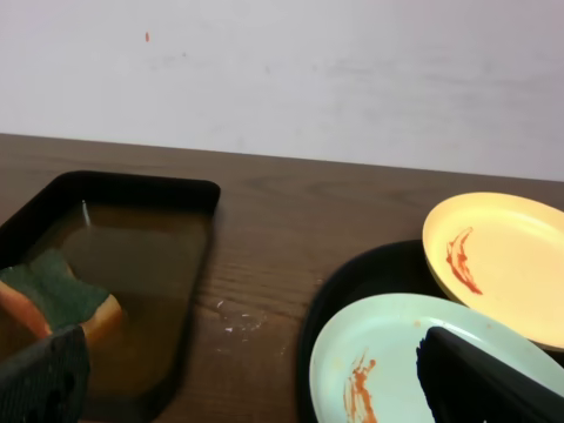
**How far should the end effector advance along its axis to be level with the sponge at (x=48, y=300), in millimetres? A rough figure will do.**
158 millimetres

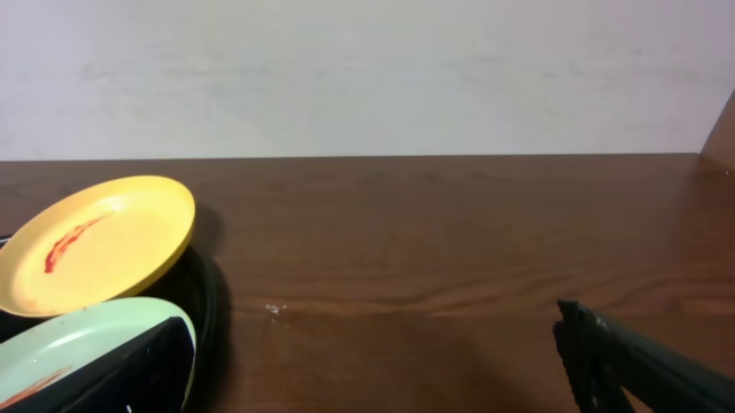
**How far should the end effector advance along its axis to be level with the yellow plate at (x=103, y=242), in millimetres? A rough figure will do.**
253 millimetres

